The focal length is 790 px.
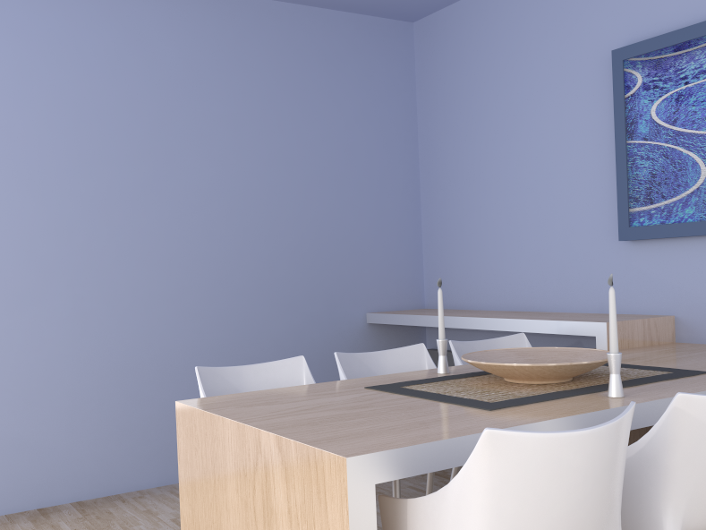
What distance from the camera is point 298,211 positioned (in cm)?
469

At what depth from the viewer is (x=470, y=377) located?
2746 mm

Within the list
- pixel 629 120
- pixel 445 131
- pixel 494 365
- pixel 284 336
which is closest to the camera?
pixel 494 365

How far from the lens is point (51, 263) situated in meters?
3.91

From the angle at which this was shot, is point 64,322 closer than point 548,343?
Yes

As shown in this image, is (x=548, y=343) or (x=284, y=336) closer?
(x=548, y=343)

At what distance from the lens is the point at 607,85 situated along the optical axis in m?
3.93

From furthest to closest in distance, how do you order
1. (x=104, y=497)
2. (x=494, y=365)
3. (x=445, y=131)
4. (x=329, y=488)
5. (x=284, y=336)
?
(x=445, y=131) → (x=284, y=336) → (x=104, y=497) → (x=494, y=365) → (x=329, y=488)

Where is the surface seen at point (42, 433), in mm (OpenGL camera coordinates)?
(-1533, -833, -3858)

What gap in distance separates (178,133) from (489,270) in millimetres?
1933

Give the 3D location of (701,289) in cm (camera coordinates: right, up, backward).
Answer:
(153, -11, -354)

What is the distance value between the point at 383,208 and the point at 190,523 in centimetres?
294

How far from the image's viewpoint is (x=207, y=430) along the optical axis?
2.26 m

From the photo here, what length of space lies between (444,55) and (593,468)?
147 inches

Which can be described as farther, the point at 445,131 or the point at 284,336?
the point at 445,131

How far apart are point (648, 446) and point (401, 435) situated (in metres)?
0.60

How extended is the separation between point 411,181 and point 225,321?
1.57m

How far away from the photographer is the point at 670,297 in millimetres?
3662

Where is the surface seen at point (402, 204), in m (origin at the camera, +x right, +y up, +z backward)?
(0.31, 0.39, -5.10)

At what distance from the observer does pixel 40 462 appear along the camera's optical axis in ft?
12.6

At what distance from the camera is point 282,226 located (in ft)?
15.2

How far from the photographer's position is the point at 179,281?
14.0 ft

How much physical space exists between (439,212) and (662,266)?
5.35ft
